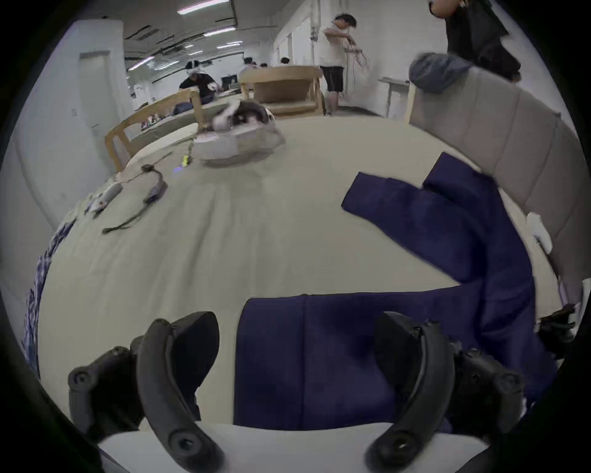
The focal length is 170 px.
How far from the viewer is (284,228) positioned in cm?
18.4

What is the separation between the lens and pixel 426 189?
0.218 metres

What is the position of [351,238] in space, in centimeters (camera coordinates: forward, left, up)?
(17.0, -5.7, -0.2)

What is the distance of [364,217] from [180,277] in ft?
0.679

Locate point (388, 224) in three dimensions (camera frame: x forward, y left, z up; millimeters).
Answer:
(176, -103, 14)

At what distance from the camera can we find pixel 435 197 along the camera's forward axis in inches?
7.69

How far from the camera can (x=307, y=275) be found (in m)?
0.148

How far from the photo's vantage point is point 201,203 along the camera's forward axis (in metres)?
0.226

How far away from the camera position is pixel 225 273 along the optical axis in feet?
0.499

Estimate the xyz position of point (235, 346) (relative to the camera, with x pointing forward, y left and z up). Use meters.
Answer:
(0.110, 0.045, -0.083)

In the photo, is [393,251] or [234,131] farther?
[234,131]

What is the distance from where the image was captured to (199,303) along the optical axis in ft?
0.437

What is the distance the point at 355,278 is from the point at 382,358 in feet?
0.246

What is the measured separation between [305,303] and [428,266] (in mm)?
128

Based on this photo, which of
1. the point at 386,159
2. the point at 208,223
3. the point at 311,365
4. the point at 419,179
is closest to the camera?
the point at 311,365

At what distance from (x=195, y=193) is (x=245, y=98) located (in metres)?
1.130

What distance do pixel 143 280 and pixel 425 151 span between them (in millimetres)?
615

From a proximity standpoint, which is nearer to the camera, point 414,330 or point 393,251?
point 414,330

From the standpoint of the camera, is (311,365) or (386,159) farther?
(386,159)

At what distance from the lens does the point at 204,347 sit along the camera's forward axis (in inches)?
2.87

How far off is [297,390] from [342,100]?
3.851 m

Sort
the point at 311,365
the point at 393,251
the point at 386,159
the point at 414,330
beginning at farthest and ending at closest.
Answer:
the point at 386,159 > the point at 393,251 > the point at 311,365 > the point at 414,330

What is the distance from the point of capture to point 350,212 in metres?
0.194
